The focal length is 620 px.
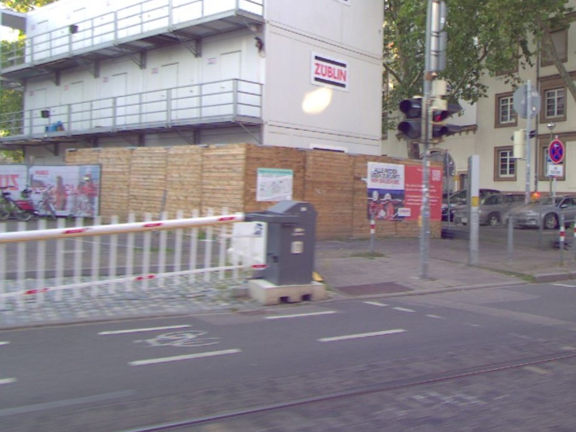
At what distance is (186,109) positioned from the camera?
786 inches

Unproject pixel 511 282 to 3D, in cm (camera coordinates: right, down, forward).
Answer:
(395, 112, 1076)

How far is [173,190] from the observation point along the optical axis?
18470mm

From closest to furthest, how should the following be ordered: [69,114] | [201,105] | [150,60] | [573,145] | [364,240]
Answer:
[364,240], [201,105], [150,60], [69,114], [573,145]

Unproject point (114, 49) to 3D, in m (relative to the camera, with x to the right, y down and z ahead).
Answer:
(-6.39, -5.90, 22.71)

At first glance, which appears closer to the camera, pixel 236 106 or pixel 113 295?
pixel 113 295

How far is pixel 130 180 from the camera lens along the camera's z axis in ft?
66.1

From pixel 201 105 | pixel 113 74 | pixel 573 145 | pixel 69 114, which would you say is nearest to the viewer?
pixel 201 105

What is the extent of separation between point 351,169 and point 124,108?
29.4 ft

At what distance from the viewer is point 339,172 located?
1820cm

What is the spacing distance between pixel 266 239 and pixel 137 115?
1385 centimetres

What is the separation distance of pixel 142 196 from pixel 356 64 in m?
8.38

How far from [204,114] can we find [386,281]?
9093mm

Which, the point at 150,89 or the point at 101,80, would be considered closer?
the point at 150,89

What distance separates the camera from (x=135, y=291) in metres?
8.85

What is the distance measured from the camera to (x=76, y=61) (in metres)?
24.5

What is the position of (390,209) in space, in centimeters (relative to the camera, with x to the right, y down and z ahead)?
(331, -22, 1980)

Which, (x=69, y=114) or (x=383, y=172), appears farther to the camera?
(x=69, y=114)

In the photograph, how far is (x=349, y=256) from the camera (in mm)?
13174

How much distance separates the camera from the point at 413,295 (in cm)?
924

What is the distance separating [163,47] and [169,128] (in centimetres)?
268

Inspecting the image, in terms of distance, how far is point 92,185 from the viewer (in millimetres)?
21503

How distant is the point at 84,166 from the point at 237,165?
322 inches
